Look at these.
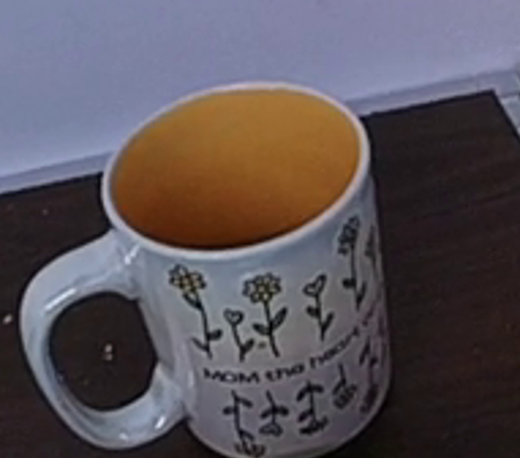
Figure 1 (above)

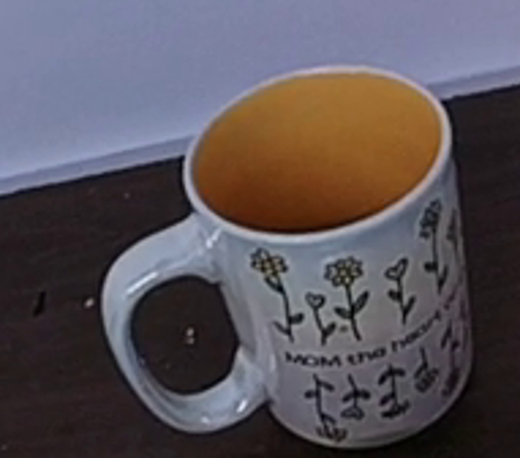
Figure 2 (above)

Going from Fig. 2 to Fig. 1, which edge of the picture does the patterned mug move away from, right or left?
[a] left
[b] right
b
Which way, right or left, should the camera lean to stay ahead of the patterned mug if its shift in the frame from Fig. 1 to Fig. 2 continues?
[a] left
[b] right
b
